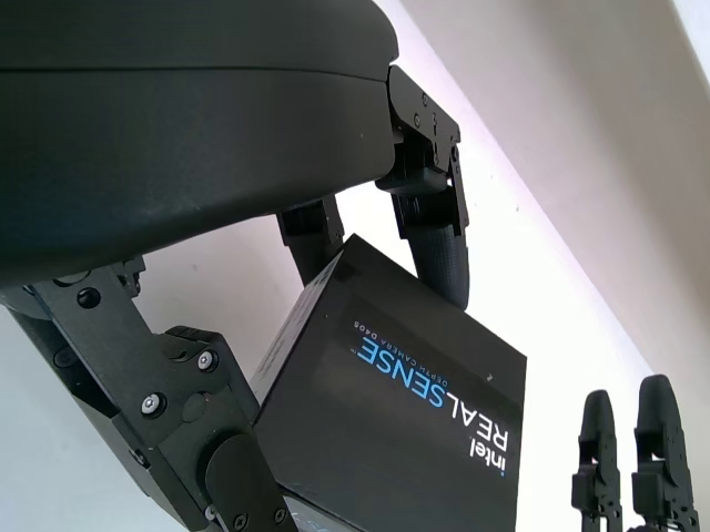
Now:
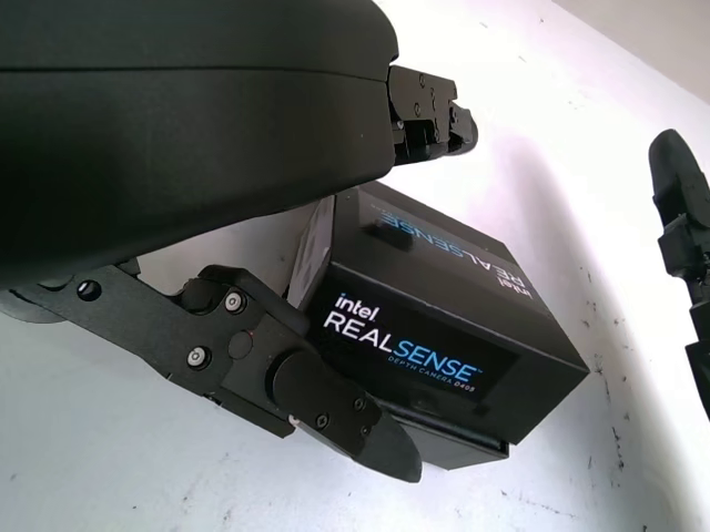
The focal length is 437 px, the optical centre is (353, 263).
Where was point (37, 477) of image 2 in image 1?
out of view
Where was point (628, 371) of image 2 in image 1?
out of view
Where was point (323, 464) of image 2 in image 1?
out of view
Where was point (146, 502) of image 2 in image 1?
out of view
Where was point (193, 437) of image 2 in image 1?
out of view
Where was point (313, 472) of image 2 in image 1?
out of view
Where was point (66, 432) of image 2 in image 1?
out of view
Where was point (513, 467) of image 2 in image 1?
out of view
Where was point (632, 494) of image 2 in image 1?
out of view
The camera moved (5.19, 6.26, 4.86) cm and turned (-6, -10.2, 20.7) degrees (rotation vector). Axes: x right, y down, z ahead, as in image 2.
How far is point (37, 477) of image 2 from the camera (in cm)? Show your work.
Same point in image 1: out of view, so can't triangulate
Estimated depth ~ 12.3 cm
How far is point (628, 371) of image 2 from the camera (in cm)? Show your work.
Same point in image 1: out of view, so can't triangulate
Estimated depth ~ 26.9 cm
